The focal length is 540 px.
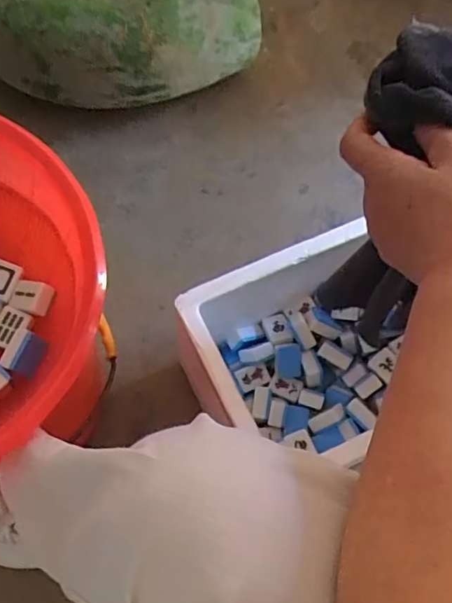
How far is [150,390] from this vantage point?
73.5 centimetres

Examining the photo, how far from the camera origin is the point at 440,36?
367mm

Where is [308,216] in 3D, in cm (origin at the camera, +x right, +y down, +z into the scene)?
(12.9, -13.1, 86.9)

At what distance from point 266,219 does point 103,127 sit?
302 mm

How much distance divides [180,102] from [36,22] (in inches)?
9.12

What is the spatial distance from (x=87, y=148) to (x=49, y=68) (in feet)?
0.396

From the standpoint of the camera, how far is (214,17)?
0.819 m

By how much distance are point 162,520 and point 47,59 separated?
29.76 inches

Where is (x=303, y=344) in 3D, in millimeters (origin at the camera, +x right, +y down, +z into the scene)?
(95, 54, 672)

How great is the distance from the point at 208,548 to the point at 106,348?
1.281ft

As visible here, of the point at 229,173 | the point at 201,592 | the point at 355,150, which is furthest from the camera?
the point at 229,173

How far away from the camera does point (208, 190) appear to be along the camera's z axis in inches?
35.00

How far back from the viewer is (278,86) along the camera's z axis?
0.967 m

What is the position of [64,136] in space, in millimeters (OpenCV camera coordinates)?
(-260, -261, 885)

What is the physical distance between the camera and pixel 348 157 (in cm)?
36.5

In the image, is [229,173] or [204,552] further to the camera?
[229,173]

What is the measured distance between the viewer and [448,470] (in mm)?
237

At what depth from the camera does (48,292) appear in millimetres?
513

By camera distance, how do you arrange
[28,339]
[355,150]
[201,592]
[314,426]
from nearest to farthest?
1. [201,592]
2. [355,150]
3. [28,339]
4. [314,426]

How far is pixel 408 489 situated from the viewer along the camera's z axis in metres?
0.236

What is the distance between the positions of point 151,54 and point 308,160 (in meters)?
0.303

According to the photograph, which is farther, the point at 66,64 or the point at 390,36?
the point at 390,36
